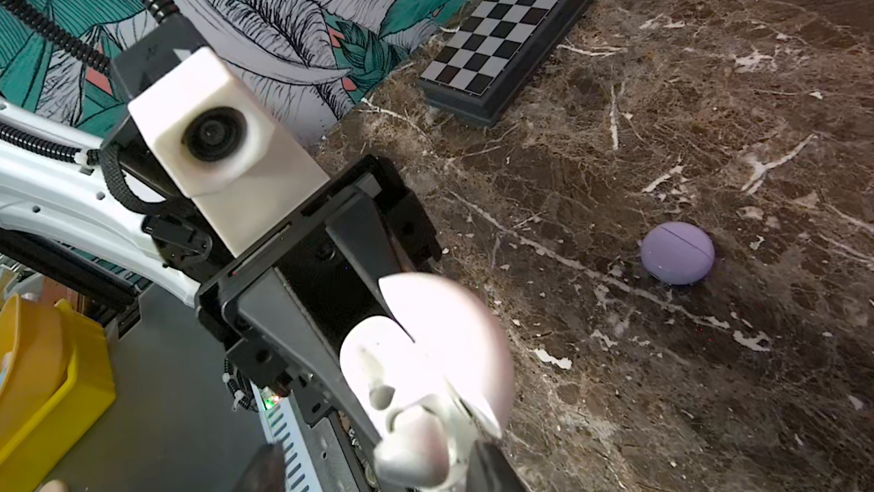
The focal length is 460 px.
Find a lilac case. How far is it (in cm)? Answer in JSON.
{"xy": [678, 253], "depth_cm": 36.6}
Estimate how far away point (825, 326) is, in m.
0.314
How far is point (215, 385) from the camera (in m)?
0.560
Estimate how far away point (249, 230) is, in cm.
19.0
